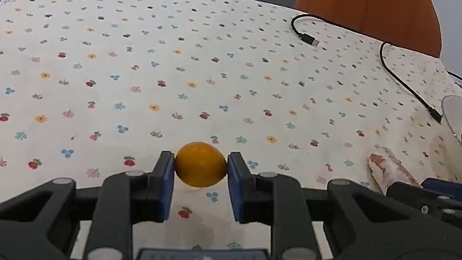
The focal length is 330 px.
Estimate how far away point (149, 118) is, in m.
0.231
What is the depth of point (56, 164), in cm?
17.6
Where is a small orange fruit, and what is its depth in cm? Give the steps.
Location: (200, 165)
Endpoints: (200, 141), (200, 188)
Span in the image = 188 - 141 = 47 px
True span: about 2.1 cm
Distance = focal length * true span / span in the image = 330 * 2.1 / 47 = 14.7 cm
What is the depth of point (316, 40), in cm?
43.1
